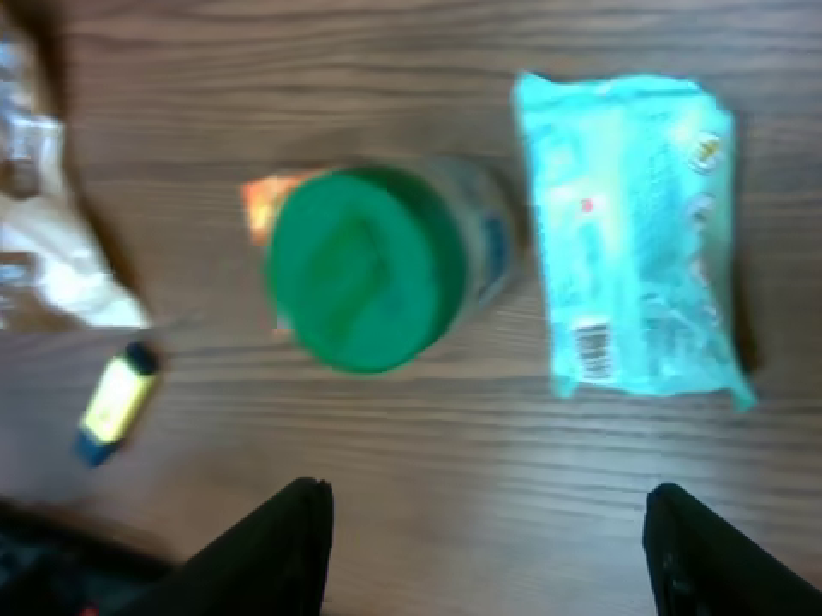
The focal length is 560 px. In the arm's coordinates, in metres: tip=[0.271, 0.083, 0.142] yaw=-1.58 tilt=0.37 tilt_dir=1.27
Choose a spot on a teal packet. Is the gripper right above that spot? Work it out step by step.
Teal packet: at (636, 240)
Going straight down, the gripper lands at: (610, 303)
Offset right in the picture: about 0.007 m
Offset up in the picture: about 0.024 m
Picture right, in the arm's axes = (cos(yaw), sin(yaw)) = (cos(-1.58), sin(-1.58)) = (-0.009, -1.000)
Picture up, in the arm's axes = (-sin(yaw), cos(yaw)) = (1.000, -0.009)
Move = offset right * picture right + offset up * picture up = 0.007 * (-0.009, -1.000) + 0.024 * (1.000, -0.009) = (0.024, -0.007) m
Target = tip + move = (0.271, 0.083) + (0.024, -0.007) = (0.295, 0.076) m
Distance to move = sqrt(0.024^2 + (-0.007)^2) = 0.025 m
Lined up (within 0.02 m)? 0.025 >= 0.02, so no
